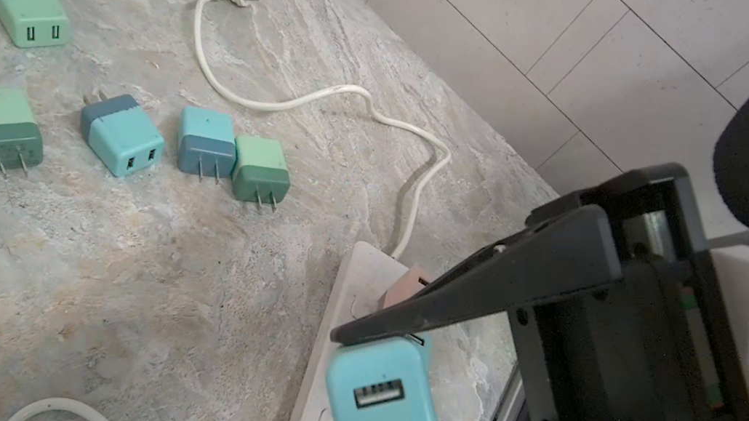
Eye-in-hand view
(1) If a crop box centered on the blue cube socket at (121, 135) were slid until it was centered on the blue square socket block at (377, 374), would it slide right or left?
[A] left
[B] right
Solution: [B] right
(2) A card covers exactly one half of the image, left or right. Which half must it be if the blue cube socket at (121, 135) is hidden?
[A] left
[B] right
Solution: [A] left
(3) Which of the blue cube socket at (121, 135) or the blue square socket block at (377, 374) has the larger y coordinate if y increases downward in the image?
[A] the blue square socket block
[B] the blue cube socket
Solution: [A] the blue square socket block
(4) If a portrait-mode effect kept the foreground crisp and blurred the background, which of the blue cube socket at (121, 135) or the blue square socket block at (377, 374) would end up sharper?
[A] the blue cube socket
[B] the blue square socket block
Solution: [B] the blue square socket block
(5) Cropping slivers off the image's upper edge, which object is lost sooner, the blue square socket block at (377, 374) or the blue cube socket at (121, 135)?
[A] the blue square socket block
[B] the blue cube socket
Solution: [B] the blue cube socket
(6) Which would a lidar pulse from the camera bounce back from sooner: the blue square socket block at (377, 374) or the blue cube socket at (121, 135)?
[A] the blue square socket block
[B] the blue cube socket
Solution: [A] the blue square socket block
